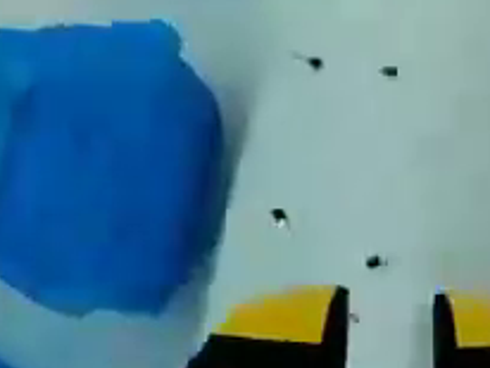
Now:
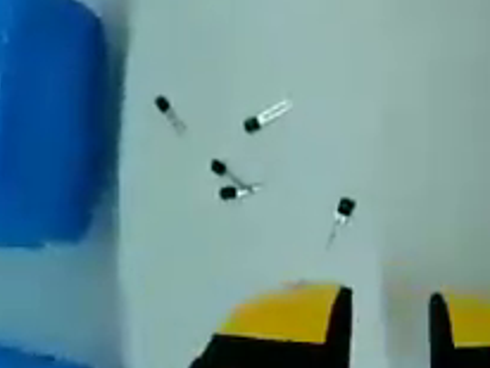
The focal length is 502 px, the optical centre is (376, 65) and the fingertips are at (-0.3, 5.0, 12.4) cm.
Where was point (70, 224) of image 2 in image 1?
[150, 303]
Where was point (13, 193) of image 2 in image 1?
[83, 252]
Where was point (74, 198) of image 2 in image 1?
[157, 284]
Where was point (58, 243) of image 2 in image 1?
[129, 313]
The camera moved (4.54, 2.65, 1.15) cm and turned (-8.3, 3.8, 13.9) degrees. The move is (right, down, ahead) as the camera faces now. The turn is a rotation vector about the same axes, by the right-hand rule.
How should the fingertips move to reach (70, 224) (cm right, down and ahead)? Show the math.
In image 1: (150, 303)
Lens distortion: too large to triangulate
Depth ≈ 17.0 cm
Right of the camera ≈ -12.5 cm
Down from the camera ≈ 6.5 cm
From the fingertips = (right, down, depth) − fingertips = (-12.5, 6.5, 17.0) − (-0.3, 5.0, 12.4) = (-12.2, 1.5, 4.6) cm
Between the fingers? no
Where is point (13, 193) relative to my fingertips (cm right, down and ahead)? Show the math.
In image 1: (83, 252)
Lens distortion: too large to triangulate
Depth ≈ 14.3 cm
Right of the camera ≈ -13.2 cm
Down from the camera ≈ 4.7 cm
From the fingertips = (right, down, depth) − fingertips = (-13.2, 4.7, 14.3) − (-0.3, 5.0, 12.4) = (-12.9, -0.3, 1.9) cm
Between the fingers? no
